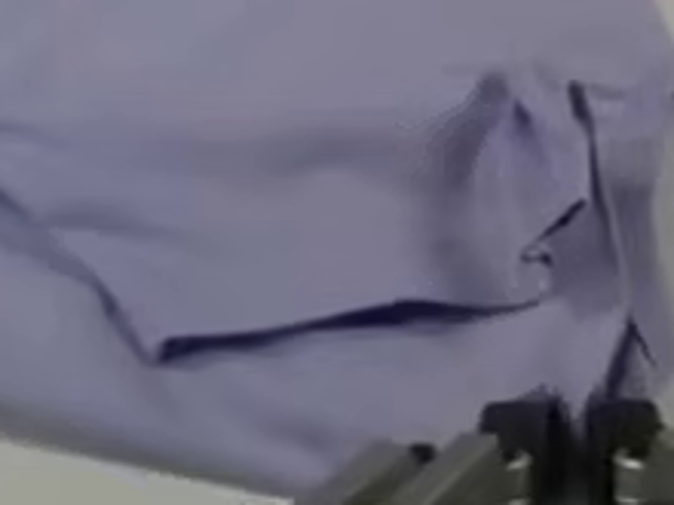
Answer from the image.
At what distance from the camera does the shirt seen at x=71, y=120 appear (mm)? 348 mm
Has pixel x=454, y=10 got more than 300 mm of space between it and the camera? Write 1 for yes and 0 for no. 1
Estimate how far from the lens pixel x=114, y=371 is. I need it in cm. 26.6 cm
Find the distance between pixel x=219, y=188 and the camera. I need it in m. 0.311 m
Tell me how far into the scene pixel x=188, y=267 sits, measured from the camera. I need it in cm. 28.5 cm
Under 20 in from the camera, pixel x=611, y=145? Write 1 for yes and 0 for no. 1
